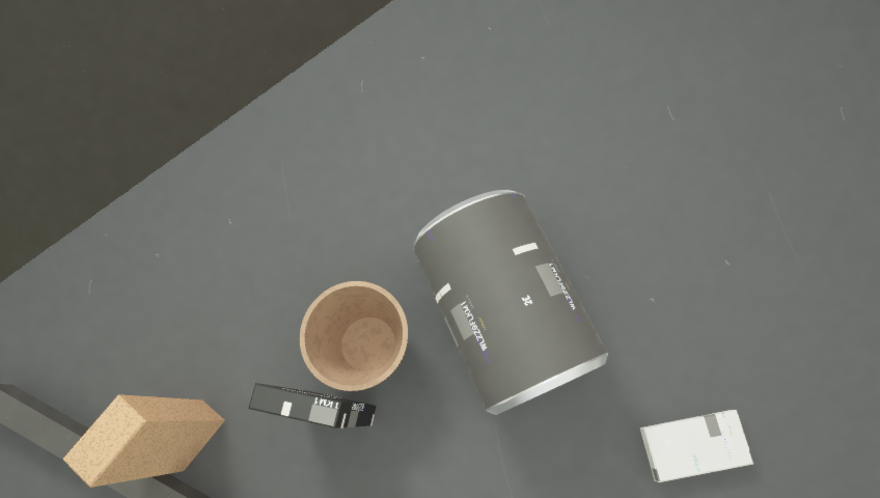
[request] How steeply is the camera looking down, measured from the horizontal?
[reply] 73 deg
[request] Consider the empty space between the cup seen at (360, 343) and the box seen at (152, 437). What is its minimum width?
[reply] 70 mm
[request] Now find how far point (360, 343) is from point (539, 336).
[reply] 128 mm
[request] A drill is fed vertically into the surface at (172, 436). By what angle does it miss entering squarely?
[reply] 90 deg
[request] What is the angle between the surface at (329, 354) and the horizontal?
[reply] 74 deg
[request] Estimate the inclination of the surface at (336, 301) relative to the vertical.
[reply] 12 deg
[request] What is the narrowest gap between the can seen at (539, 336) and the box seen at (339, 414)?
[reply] 60 mm
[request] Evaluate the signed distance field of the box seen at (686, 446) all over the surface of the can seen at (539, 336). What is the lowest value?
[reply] 45 mm
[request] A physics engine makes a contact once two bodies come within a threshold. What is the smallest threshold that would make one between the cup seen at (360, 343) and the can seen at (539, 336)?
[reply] 20 mm
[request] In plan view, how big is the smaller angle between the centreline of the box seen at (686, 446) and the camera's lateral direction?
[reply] 11 deg
